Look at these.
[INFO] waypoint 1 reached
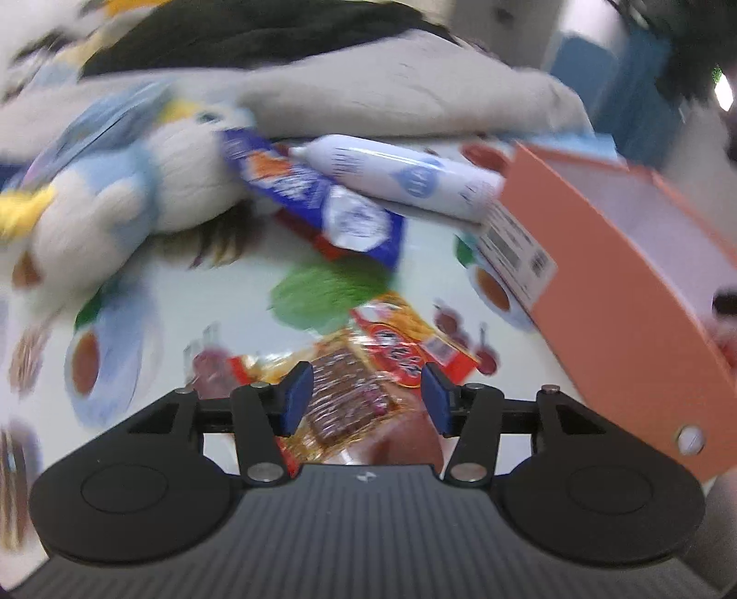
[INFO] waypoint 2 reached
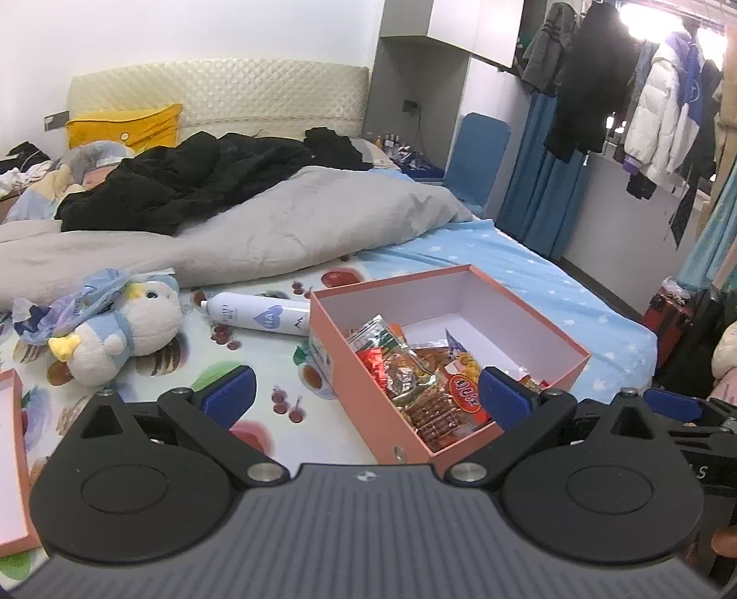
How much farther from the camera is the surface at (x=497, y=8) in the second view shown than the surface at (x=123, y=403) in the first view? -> 131.2 centimetres.
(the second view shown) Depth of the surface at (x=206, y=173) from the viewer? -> 82.9 centimetres.
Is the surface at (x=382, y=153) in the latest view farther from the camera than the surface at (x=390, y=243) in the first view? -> Yep.
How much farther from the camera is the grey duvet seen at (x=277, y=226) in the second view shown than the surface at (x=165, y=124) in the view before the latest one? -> 54.5 centimetres.
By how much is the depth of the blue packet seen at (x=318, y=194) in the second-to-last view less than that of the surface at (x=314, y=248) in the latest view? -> 47.7 centimetres.
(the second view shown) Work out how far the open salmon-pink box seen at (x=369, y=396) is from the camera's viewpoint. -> 39.0 centimetres.
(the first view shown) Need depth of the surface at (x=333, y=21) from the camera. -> 51.6 centimetres.
